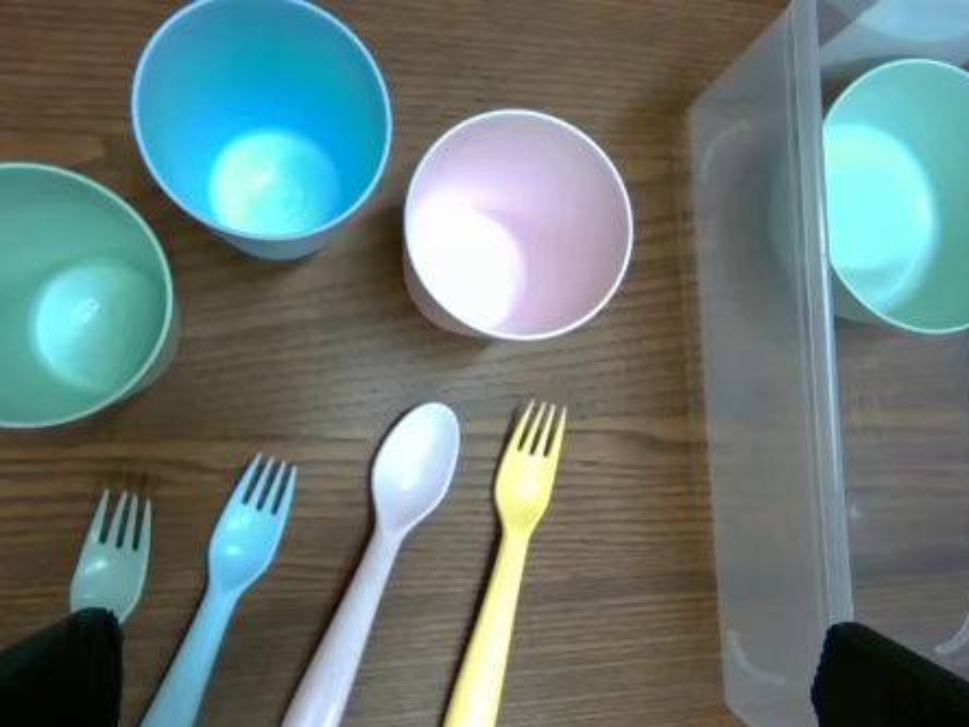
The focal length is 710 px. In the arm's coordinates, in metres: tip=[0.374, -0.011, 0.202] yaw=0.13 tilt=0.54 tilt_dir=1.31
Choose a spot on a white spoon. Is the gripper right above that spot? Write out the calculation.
White spoon: pixel (415, 461)
Going straight down, the gripper lands at: (360, 491)
Error right in the image ≈ 0.022 m
Error up in the image ≈ 0.013 m
Image right, in the arm's axes = (cos(yaw), sin(yaw)) = (cos(0.13), sin(0.13)) = (0.992, 0.130)
Image up, in the arm's axes = (-sin(yaw), cos(yaw)) = (-0.130, 0.992)
Move = error right × image right + error up × image up = 0.022 × (0.992, 0.130) + 0.013 × (-0.130, 0.992) = (0.020, 0.016) m
New position = tip + move = (0.374, -0.011) + (0.020, 0.016) = (0.394, 0.005) m
Length of the move = √(0.020² + 0.016²) = 0.026 m
Lined up (within 0.02 m)? 0.026 ≥ 0.02, so no
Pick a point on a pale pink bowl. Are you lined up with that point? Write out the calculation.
Pale pink bowl: pixel (518, 210)
Going straight down, the gripper lands at: (360, 491)
Error right in the image ≈ 0.060 m
Error up in the image ≈ 0.116 m
Image right, in the arm's axes = (cos(yaw), sin(yaw)) = (cos(0.13), sin(0.13)) = (0.992, 0.130)
Image up, in the arm's axes = (-sin(yaw), cos(yaw)) = (-0.130, 0.992)
Move = error right × image right + error up × image up = 0.060 × (0.992, 0.130) + 0.116 × (-0.130, 0.992) = (0.044, 0.123) m
New position = tip + move = (0.374, -0.011) + (0.044, 0.123) = (0.418, 0.112) m
Length of the move = √(0.044² + 0.123²) = 0.131 m
Lined up (within 0.02 m)? 0.131 ≥ 0.02, so no
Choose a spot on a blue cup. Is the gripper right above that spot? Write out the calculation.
Blue cup: pixel (260, 94)
Going straight down, the gripper lands at: (360, 491)
Error right in the image ≈ -0.043 m
Error up in the image ≈ 0.152 m
Image right, in the arm's axes = (cos(yaw), sin(yaw)) = (cos(0.13), sin(0.13)) = (0.992, 0.130)
Image up, in the arm's axes = (-sin(yaw), cos(yaw)) = (-0.130, 0.992)
Move = error right × image right + error up × image up = -0.043 × (0.992, 0.130) + 0.152 × (-0.130, 0.992) = (-0.062, 0.145) m
New position = tip + move = (0.374, -0.011) + (-0.062, 0.145) = (0.312, 0.134) m
Length of the move = √((-0.062)² + 0.145²) = 0.158 m
Lined up (within 0.02 m)? 0.158 ≥ 0.02, so no
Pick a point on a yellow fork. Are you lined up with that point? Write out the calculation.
Yellow fork: pixel (527, 470)
Going straight down, the gripper lands at: (360, 491)
Error right in the image ≈ 0.071 m
Error up in the image ≈ 0.009 m
Image right, in the arm's axes = (cos(yaw), sin(yaw)) = (cos(0.13), sin(0.13)) = (0.992, 0.130)
Image up, in the arm's axes = (-sin(yaw), cos(yaw)) = (-0.130, 0.992)
Move = error right × image right + error up × image up = 0.071 × (0.992, 0.130) + 0.009 × (-0.130, 0.992) = (0.069, 0.018) m
New position = tip + move = (0.374, -0.011) + (0.069, 0.018) = (0.443, 0.007) m
Length of the move = √(0.069² + 0.018²) = 0.071 m
Lined up (within 0.02 m)? 0.071 ≥ 0.02, so no
